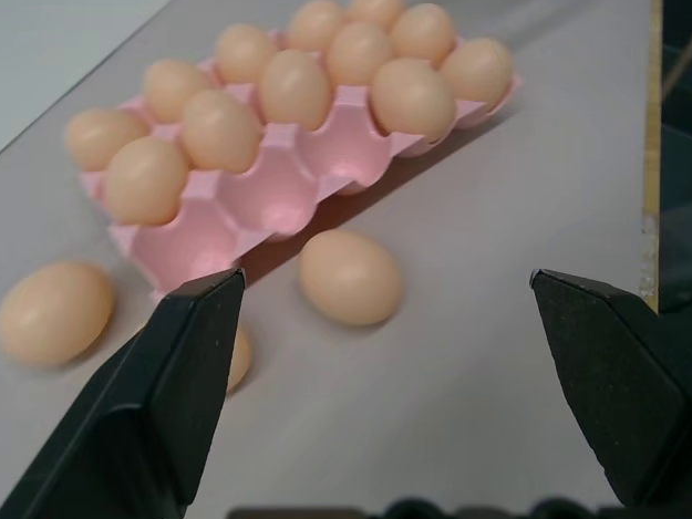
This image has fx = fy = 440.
Is the point at (178, 218) less than 0.3 m from the camera? Write 1 for yes and 0 for no. 1
Estimate the camera's range to the point at (212, 222). Measure in m. 0.206 m or so.
need distance the carton wall located at (339, 158) to the point at (9, 392)
Measure in m. About 0.188 m, straight-line.
